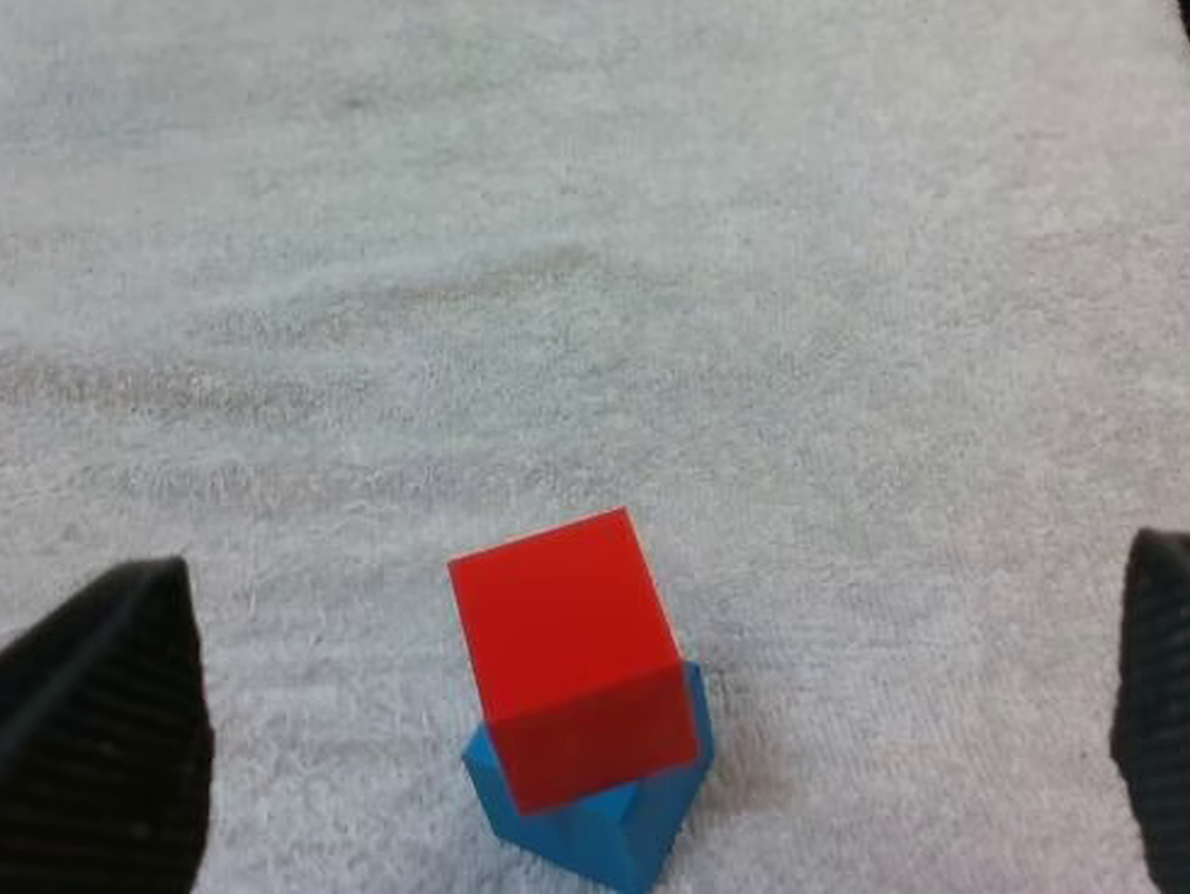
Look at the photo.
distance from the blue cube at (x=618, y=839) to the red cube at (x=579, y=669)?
1.8 inches
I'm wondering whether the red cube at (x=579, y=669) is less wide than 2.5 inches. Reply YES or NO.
YES
